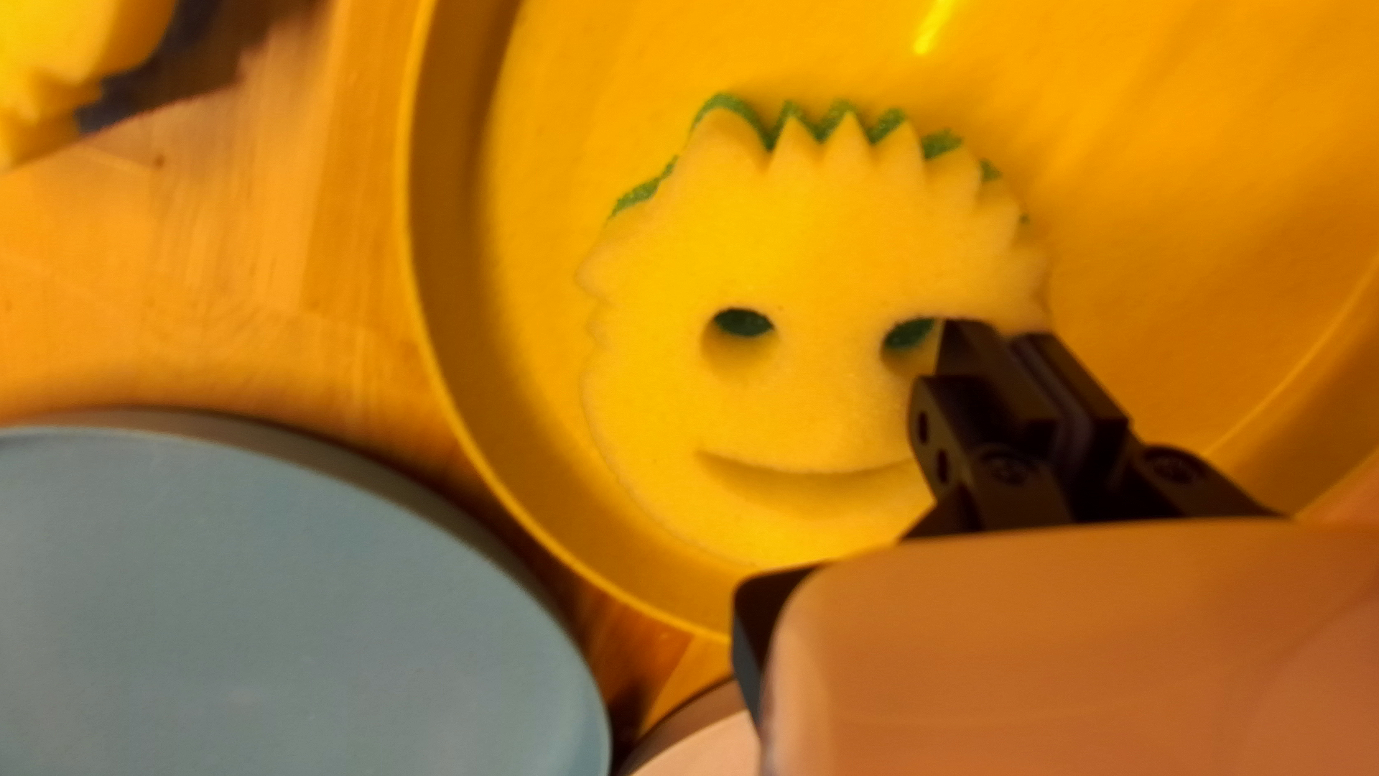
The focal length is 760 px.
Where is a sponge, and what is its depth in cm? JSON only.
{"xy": [812, 245], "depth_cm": 14.3}
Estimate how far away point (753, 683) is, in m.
0.09
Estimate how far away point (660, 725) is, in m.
0.28
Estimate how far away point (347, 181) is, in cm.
17.3
